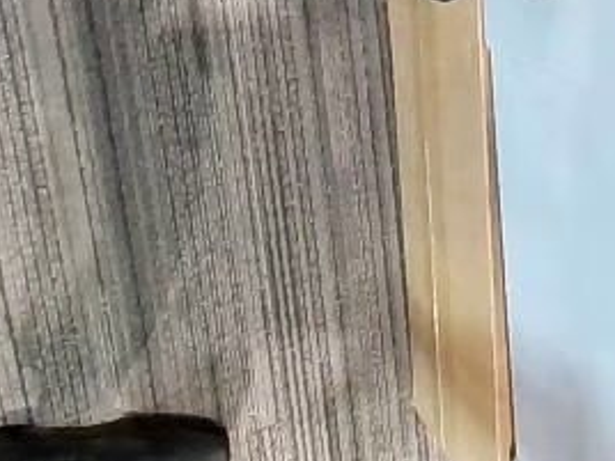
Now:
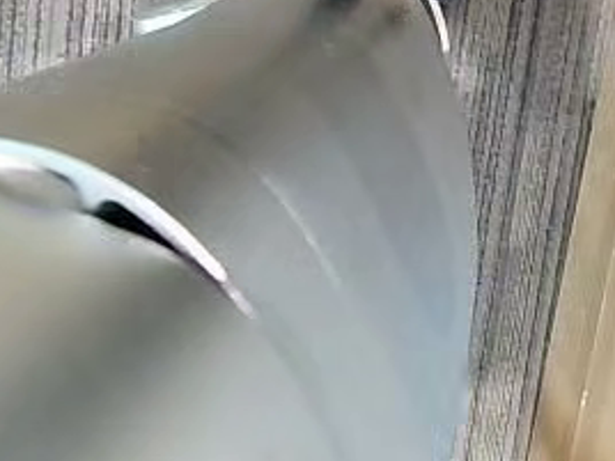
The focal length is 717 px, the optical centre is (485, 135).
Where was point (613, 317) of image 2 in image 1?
[440, 207]
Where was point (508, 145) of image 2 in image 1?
[304, 68]
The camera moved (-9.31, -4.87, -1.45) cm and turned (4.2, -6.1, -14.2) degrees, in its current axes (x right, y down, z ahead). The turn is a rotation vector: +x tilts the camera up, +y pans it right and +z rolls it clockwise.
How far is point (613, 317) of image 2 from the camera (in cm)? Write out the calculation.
Same point in image 1: (440, 207)
Lens distortion: small
Without the rotation = (440, 207) rotated by (-4.2, 6.1, 14.2) degrees = (493, 256)
Disparity in x = 493 − 613 = -120 px
Pixels from centre = 493 − 485 = 8 px
Depth = (focal length × move right − pixels from centre × move ahead) ÷ disparity = (717 × (-9.31) − 8 × (-1.45)) ÷ (-120) = (-6675.27 − (-11.6)) ÷ (-120) = -6663.67 ÷ (-120) = 55.5 cm
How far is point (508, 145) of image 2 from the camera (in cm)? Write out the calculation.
Same point in image 1: (304, 68)
Lens distortion: small
Without the rotation = (304, 68) rotated by (-4.2, 6.1, 14.2) degrees = (398, 89)
Disparity in x = 398 − 508 = -110 px
Pixels from centre = 398 − 485 = -87 px
Depth = (focal length × move right − pixels from centre × move ahead) ÷ disparity = (717 × (-9.31) − (-87) × (-1.45)) ÷ (-110) = (-6675.27 − 126.15) ÷ (-110) = -6801.42 ÷ (-110) = 61.8 cm
